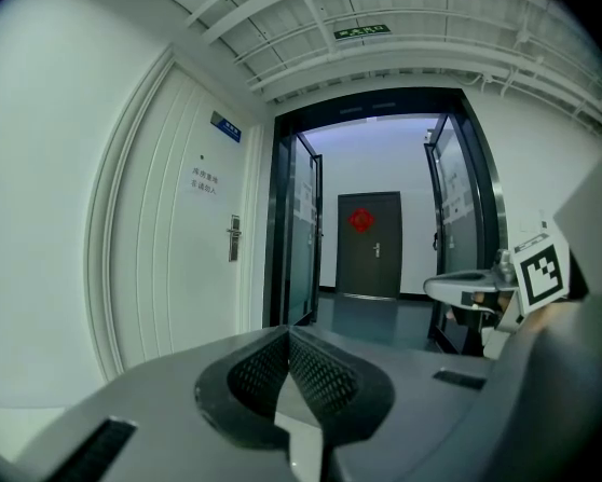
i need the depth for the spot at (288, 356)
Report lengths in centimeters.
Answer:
I'd estimate 9.7 cm.
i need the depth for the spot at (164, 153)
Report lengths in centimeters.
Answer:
I'd estimate 64.7 cm.
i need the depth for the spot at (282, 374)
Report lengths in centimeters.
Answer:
I'd estimate 9.0 cm.
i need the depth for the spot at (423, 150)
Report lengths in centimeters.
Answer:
I'd estimate 325.9 cm.
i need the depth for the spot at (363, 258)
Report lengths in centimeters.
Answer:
I'd estimate 352.7 cm.
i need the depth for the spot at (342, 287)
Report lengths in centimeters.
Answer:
I'd estimate 361.1 cm.
